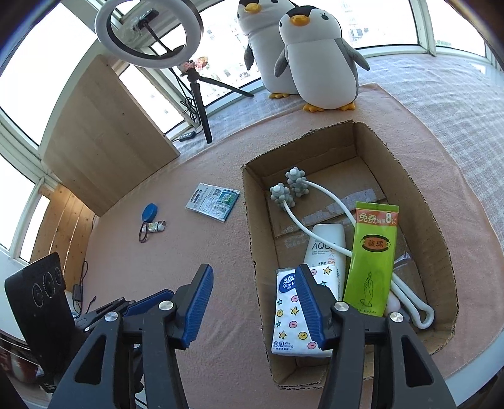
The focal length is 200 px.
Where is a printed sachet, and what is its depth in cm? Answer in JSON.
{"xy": [212, 201], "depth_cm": 33.2}
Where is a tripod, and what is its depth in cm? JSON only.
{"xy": [197, 99], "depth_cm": 39.1}
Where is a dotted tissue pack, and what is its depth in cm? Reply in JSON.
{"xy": [288, 314], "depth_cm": 14.0}
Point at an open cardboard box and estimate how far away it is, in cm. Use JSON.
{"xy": [255, 239], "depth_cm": 20.0}
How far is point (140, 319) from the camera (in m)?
0.066
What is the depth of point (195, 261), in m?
0.300
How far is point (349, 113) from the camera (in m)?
0.289
